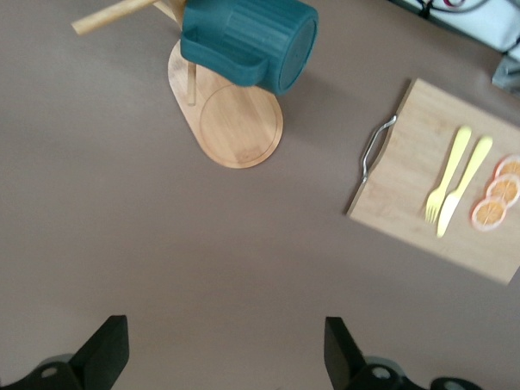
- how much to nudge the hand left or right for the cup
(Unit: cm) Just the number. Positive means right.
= 2
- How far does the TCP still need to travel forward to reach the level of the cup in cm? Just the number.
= 12
